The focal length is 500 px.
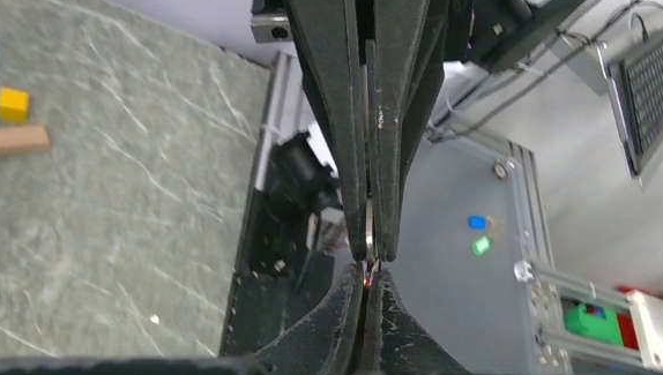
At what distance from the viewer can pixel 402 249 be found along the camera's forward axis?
757mm

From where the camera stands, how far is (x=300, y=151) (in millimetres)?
575

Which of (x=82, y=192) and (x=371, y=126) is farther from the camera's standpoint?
(x=82, y=192)

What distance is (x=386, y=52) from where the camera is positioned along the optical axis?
128 mm

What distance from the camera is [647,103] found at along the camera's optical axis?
616mm

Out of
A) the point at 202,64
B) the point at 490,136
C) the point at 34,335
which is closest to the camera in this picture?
the point at 34,335

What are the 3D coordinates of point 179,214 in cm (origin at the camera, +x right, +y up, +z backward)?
(-18.2, -3.3, -62.9)

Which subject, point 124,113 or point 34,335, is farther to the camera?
point 124,113

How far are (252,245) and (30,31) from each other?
375mm

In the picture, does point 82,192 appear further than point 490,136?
No

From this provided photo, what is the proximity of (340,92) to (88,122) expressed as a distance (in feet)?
1.919

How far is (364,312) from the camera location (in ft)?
0.338

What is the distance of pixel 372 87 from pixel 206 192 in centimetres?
55.5

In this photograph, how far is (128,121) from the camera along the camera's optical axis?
26.03 inches

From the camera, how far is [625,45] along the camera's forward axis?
0.626 metres

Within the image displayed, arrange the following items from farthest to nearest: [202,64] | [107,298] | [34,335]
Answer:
[202,64], [107,298], [34,335]

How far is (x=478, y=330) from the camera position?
0.747 m

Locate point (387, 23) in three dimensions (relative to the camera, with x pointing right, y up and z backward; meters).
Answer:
(0.014, 0.041, -0.126)

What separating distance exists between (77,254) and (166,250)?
0.088 metres

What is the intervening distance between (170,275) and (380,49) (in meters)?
0.514

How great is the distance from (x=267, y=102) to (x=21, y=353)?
0.453m

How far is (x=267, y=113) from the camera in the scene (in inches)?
30.35

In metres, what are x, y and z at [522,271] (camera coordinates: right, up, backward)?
(0.339, -0.149, -0.844)
